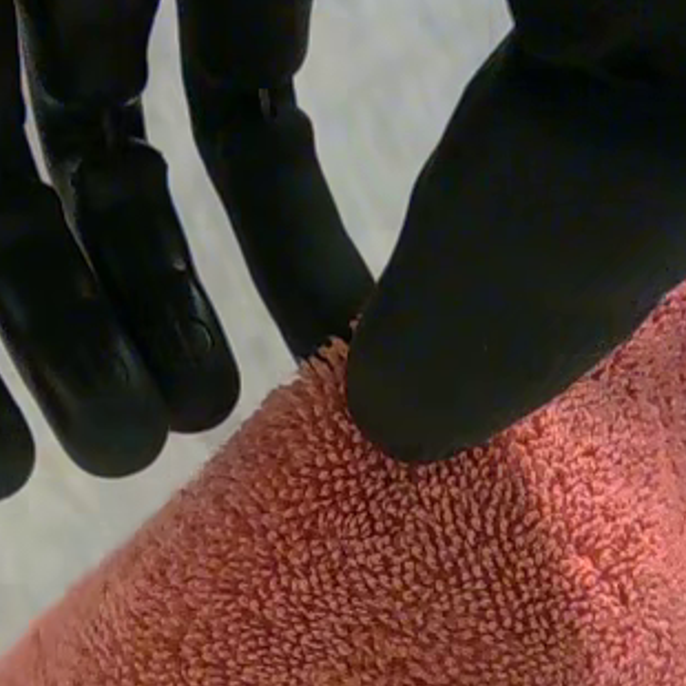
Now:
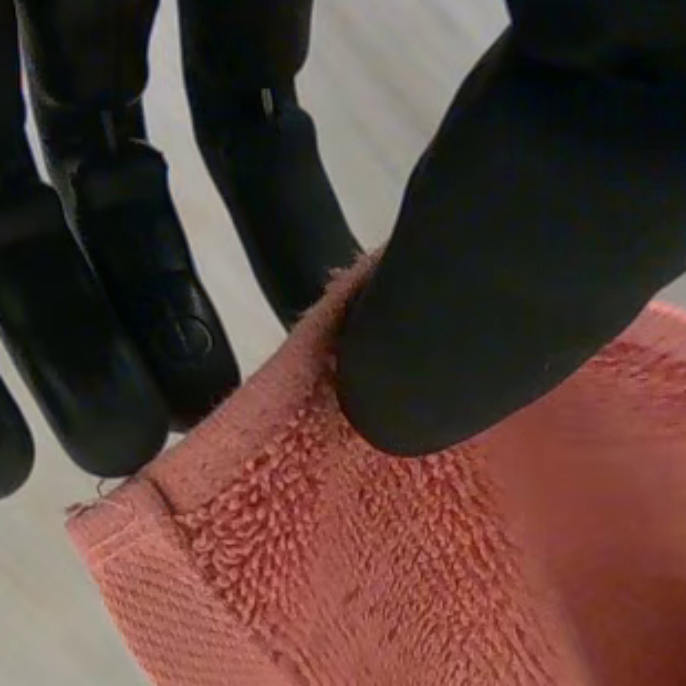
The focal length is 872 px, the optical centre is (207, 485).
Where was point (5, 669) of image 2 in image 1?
out of view
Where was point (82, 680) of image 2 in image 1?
out of view
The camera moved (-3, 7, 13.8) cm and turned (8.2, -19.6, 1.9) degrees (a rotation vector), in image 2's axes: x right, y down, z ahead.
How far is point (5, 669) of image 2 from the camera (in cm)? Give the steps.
Same point in image 1: out of view, so can't triangulate
Depth by eye ≈ 51.9 cm
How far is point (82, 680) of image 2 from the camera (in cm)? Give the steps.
Same point in image 1: out of view, so can't triangulate
Depth by eye ≈ 52.2 cm
